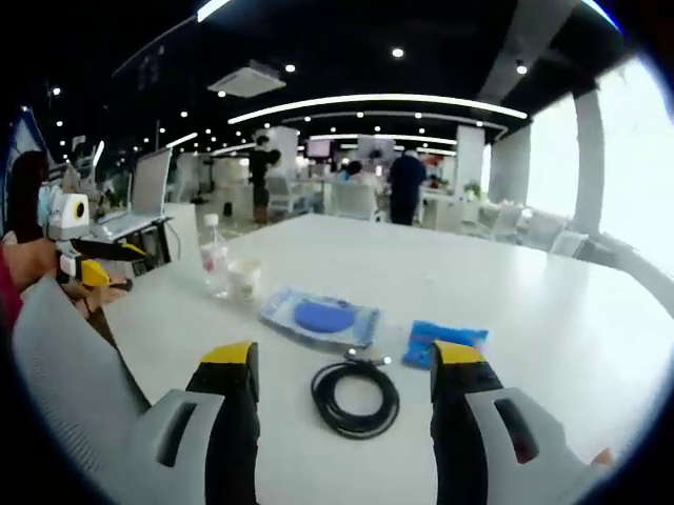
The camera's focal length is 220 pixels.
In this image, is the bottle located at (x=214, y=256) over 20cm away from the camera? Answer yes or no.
Yes
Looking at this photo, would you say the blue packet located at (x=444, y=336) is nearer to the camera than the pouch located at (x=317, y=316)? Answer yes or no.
Yes
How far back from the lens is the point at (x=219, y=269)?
41.3cm
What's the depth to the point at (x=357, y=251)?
74.8cm
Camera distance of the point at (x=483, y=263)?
67.9cm
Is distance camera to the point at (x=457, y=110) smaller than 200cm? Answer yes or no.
No
